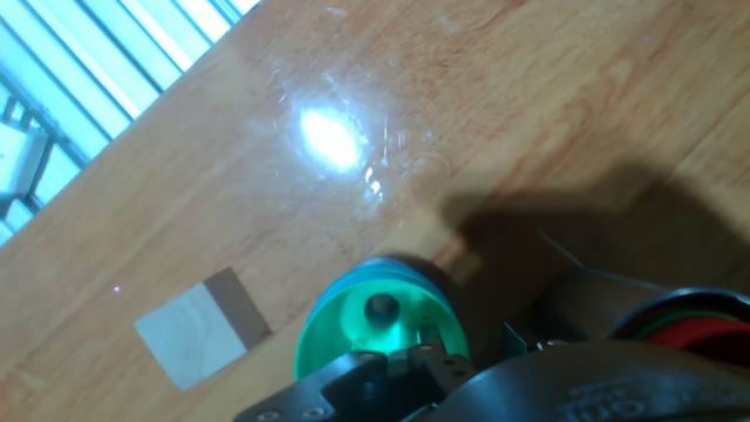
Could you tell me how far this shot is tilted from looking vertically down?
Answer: 4°
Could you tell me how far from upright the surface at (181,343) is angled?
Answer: 89°
